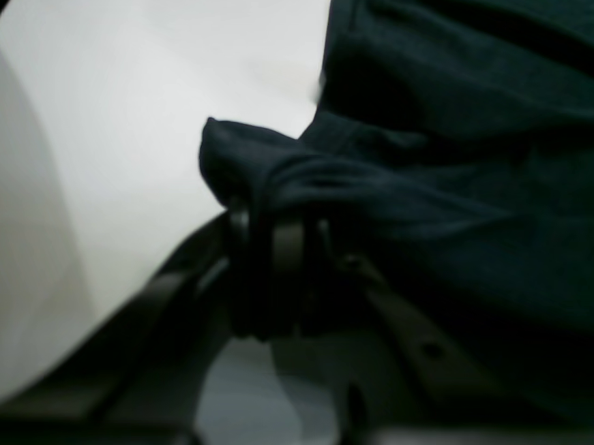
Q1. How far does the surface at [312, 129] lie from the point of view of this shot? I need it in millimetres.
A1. ~202mm

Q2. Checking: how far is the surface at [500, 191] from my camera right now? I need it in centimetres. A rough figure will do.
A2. ~19cm

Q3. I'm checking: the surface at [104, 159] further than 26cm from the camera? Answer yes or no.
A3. no

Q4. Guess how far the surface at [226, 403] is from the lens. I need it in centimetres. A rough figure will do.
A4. ~16cm

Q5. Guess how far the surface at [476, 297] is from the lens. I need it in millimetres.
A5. ~163mm

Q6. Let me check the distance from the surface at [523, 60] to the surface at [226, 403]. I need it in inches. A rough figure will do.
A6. ~9in

